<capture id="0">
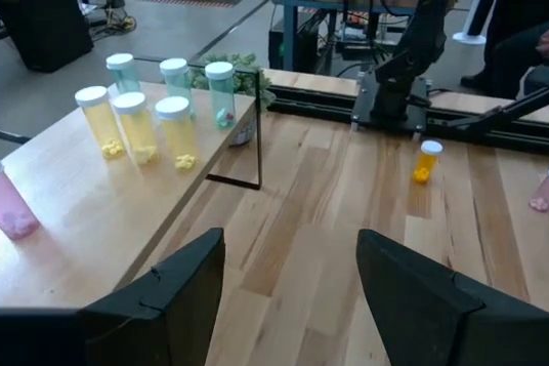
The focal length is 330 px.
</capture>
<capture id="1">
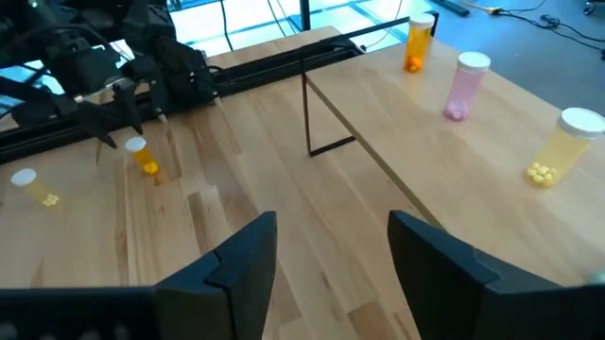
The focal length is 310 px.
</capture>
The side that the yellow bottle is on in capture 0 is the left.
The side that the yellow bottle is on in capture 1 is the right.
